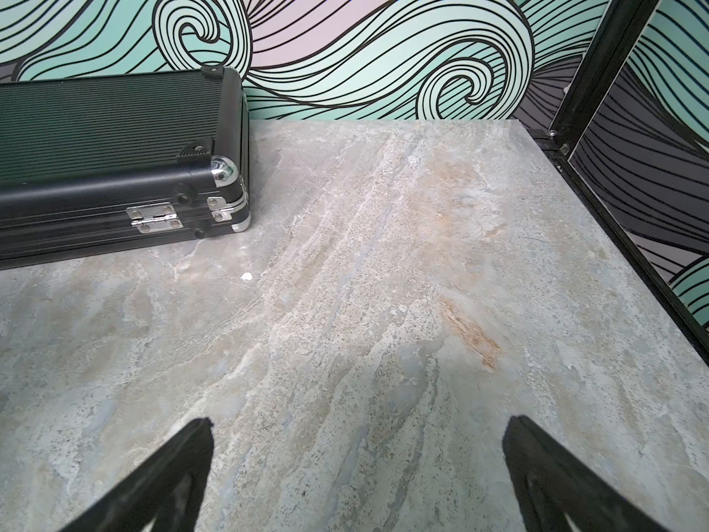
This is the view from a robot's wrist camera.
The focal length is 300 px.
[request] What move in the plane at right angles to the fingers makes the tool tip face the black ribbed briefcase head-on, in m? Round it.
[reply] left 0.21, up 0.05
[request] What is the depth gap between the gripper fingertips and the black ribbed briefcase, along the approach direction only, in m? Round it. Digits only.
[reply] 0.15
